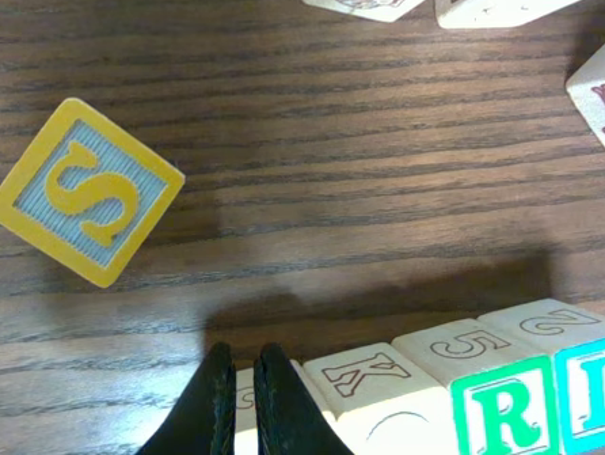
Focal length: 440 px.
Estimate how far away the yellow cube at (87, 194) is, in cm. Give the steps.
Actual span ~ 2.9 cm
Opposite edges: (26, 151), (145, 236)
Span in pixels = sqrt((145 - 26)**2 + (236 - 151)**2) = 146 px
Distance from the camera = focal length * actual span / span in pixels = 440 * 2.9 / 146 = 8.7 cm
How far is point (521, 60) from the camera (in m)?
0.139
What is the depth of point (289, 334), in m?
0.133
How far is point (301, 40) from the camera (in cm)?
12.7
